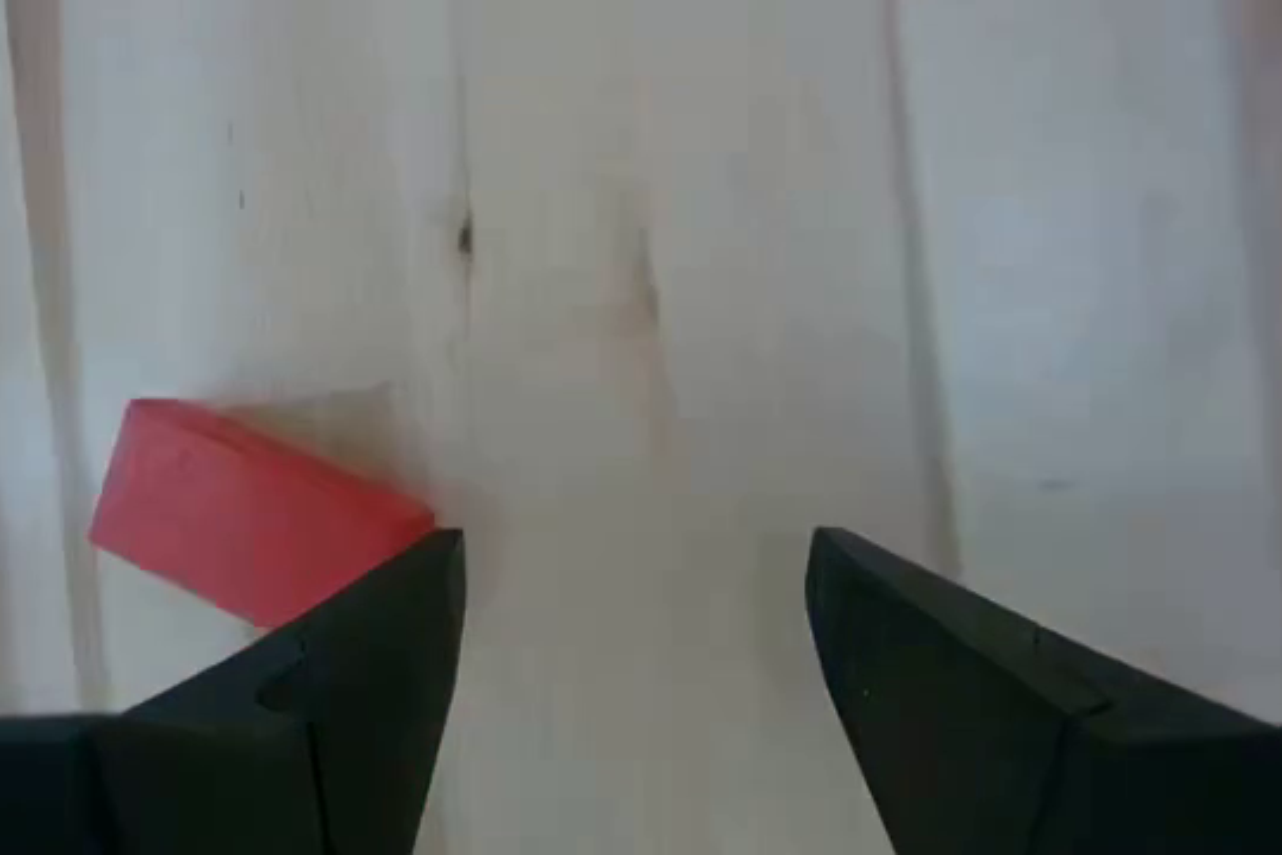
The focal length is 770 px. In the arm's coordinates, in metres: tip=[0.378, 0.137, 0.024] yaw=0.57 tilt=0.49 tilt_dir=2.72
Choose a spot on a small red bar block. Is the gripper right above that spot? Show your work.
Small red bar block: pixel (233, 514)
Spot straight below the gripper: (669, 548)
Offset right in the image ~ -0.075 m
Offset up in the image ~ 0.005 m
Image right, in the arm's axes = (cos(yaw), sin(yaw)) = (cos(0.57), sin(0.57)) = (0.842, 0.540)
Image up, in the arm's axes = (-sin(yaw), cos(yaw)) = (-0.540, 0.842)
Move = offset right * image right + offset up * image up = -0.075 * (0.842, 0.540) + 0.005 * (-0.540, 0.842) = (-0.066, -0.036) m
Target = tip + move = (0.378, 0.137) + (-0.066, -0.036) = (0.312, 0.101) m
Distance to move = sqrt((-0.066)**2 + (-0.036)**2) = 0.075 m
Lined up (within 0.02 m)? 0.075 >= 0.02, so no
